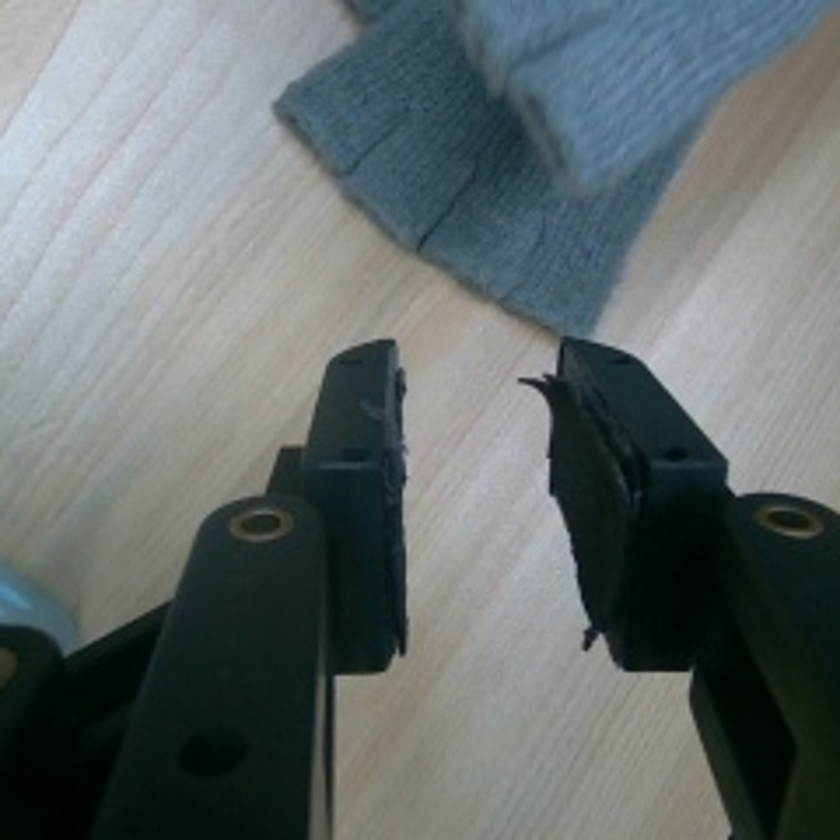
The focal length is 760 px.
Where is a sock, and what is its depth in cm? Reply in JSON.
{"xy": [425, 148], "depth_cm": 18.7}
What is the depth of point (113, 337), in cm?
17.1
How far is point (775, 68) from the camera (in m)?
0.213
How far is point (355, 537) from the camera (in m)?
0.083
